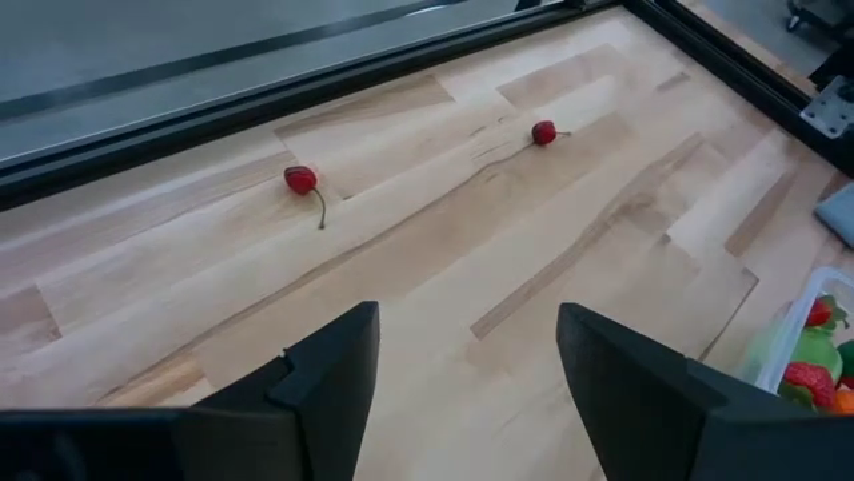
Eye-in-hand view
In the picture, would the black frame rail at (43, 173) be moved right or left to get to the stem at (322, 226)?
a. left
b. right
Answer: b. right
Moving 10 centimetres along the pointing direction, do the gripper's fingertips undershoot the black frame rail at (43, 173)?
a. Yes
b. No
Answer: a. Yes
